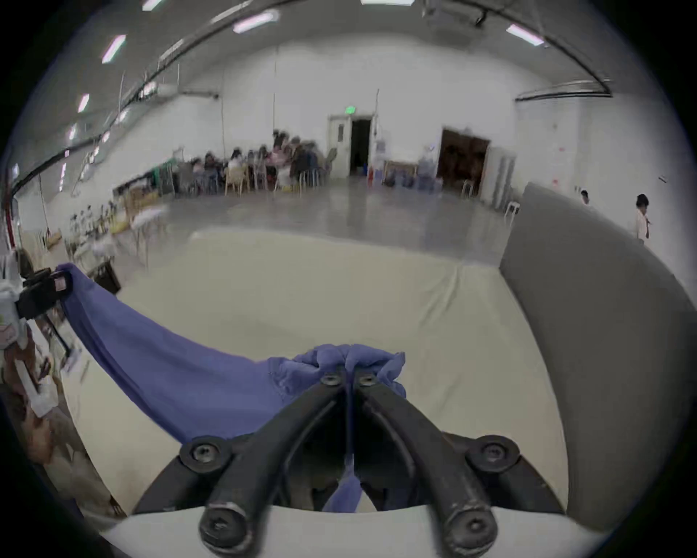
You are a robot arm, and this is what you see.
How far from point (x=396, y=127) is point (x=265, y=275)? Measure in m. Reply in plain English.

The vector from point (x=265, y=275) to point (x=396, y=127) has a length of 6.46 metres.

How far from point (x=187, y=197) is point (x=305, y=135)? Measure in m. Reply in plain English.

The vector from point (x=305, y=135) to point (x=187, y=197) has a length of 4.40 metres.

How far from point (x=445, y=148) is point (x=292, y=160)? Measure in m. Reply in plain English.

The vector from point (x=292, y=160) to point (x=445, y=148) has a length of 4.79 metres.

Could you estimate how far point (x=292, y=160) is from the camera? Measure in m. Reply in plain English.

Point (x=292, y=160) lies at roughly 3.98 metres from the camera.

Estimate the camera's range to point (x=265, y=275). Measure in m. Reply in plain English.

Measured from the camera, point (x=265, y=275) is 0.84 metres away.

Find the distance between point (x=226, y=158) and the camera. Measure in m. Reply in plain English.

Relative to the camera, point (x=226, y=158) sits at a depth of 6.38 metres.

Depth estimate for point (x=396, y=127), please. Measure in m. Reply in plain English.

Looking through the camera, point (x=396, y=127) is about 5.04 metres away.

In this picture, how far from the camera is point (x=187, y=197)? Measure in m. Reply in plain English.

The picture puts point (x=187, y=197) at a depth of 5.02 metres.

